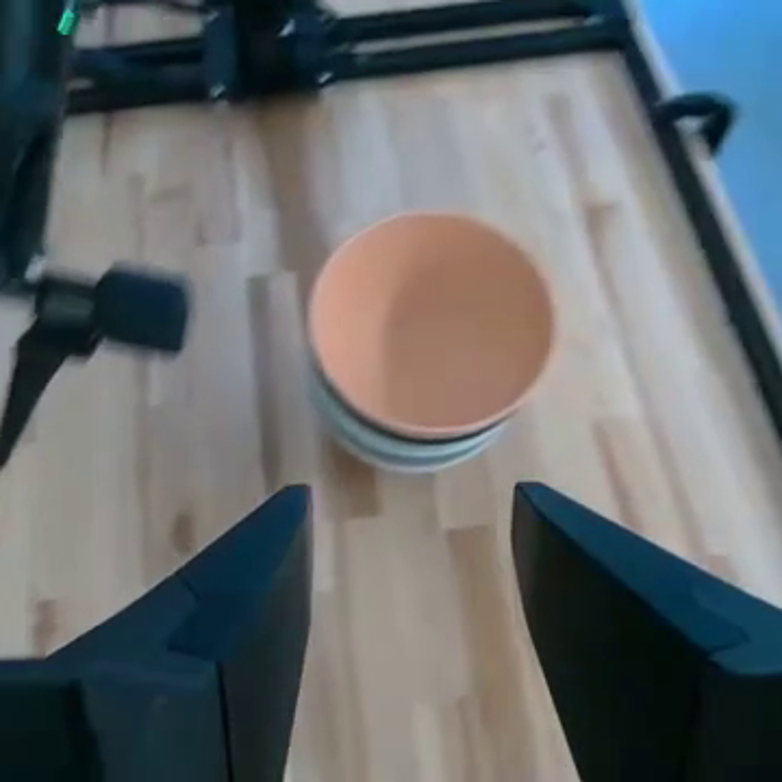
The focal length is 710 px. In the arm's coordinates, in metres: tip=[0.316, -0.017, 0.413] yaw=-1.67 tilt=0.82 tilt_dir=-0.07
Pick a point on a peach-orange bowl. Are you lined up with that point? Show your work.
Peach-orange bowl: at (431, 313)
Where the gripper would land, going straight down: (392, 691)
Gap right in the picture: about 0.031 m
Gap up in the picture: about 0.226 m
Picture right, in the arm's axes = (cos(yaw), sin(yaw)) = (cos(-1.67), sin(-1.67)) = (-0.099, -0.995)
Picture up, in the arm's axes = (-sin(yaw), cos(yaw)) = (0.995, -0.099)
Move = gap right * picture right + gap up * picture up = 0.031 * (-0.099, -0.995) + 0.226 * (0.995, -0.099) = (0.222, -0.053) m
New position = tip + move = (0.316, -0.017) + (0.222, -0.053) = (0.538, -0.070) m
Distance to move = sqrt(0.222^2 + (-0.053)^2) = 0.228 m
Lined up (within 0.02 m)? 0.228 >= 0.02, so no
